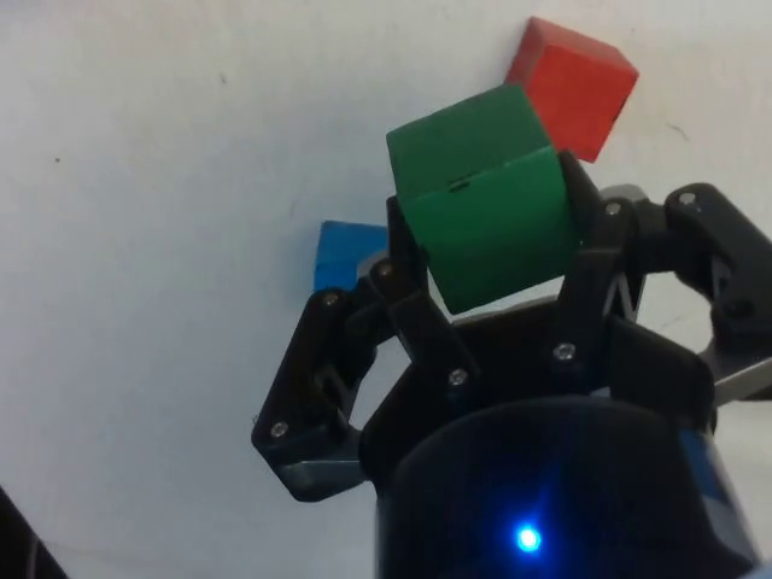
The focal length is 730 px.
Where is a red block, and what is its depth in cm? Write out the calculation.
Location: (577, 81)
Edges: (511, 67), (620, 111)
Size in the image = √((620 - 511)² + (111 - 67)²) = 118 px
Physical size ≈ 6.2 cm
Distance = focal length · physical size / size in the image = 730 · 6.2 / 118 = 38.4 cm
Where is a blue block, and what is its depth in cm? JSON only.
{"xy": [346, 244], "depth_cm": 43.1}
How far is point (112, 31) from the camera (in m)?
0.39
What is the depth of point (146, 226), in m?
0.46
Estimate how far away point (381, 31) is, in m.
0.39
